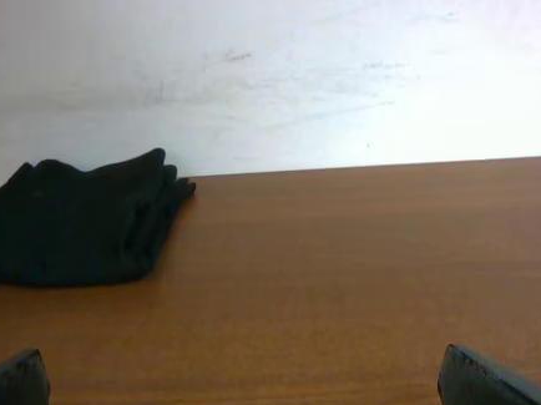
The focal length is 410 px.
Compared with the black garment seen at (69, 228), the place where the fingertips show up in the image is lower.
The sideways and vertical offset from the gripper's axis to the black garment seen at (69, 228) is 20.4 centimeters to the left and 13.4 centimeters down.
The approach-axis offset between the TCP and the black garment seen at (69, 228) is 34.0 centimeters.
